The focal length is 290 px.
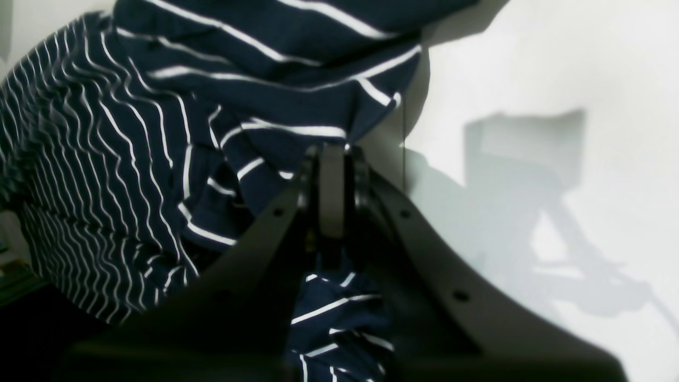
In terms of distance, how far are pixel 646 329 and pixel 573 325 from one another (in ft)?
0.088

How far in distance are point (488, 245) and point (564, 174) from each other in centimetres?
4.6

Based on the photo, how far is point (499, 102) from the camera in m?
0.126

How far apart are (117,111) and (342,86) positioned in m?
0.204

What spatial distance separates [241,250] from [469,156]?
11.3cm

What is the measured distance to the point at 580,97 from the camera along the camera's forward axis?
4.45 inches

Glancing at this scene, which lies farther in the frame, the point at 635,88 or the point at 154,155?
the point at 154,155

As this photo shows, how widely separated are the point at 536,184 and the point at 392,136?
6.9 cm

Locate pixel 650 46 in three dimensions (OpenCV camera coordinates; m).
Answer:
(0.109, -0.051, 0.100)

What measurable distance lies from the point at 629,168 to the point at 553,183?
0.026m

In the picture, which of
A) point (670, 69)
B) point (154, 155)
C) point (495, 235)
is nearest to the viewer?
point (670, 69)

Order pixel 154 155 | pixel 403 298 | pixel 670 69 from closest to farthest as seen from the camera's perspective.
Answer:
pixel 403 298, pixel 670 69, pixel 154 155

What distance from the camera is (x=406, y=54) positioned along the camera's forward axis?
0.403 ft

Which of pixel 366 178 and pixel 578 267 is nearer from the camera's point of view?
pixel 366 178

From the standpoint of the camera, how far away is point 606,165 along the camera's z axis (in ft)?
0.379

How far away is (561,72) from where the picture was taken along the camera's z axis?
11.3cm

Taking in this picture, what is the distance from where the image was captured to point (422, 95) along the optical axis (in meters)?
0.139

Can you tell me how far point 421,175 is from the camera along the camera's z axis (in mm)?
151

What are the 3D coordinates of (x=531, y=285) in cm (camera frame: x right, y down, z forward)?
(9.5, 4.6, 14.3)

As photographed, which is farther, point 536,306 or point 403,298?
point 536,306

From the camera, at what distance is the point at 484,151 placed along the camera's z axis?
13.4cm

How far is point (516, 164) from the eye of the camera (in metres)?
0.130

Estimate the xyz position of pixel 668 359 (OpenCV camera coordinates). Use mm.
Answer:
(146, 75, 126)
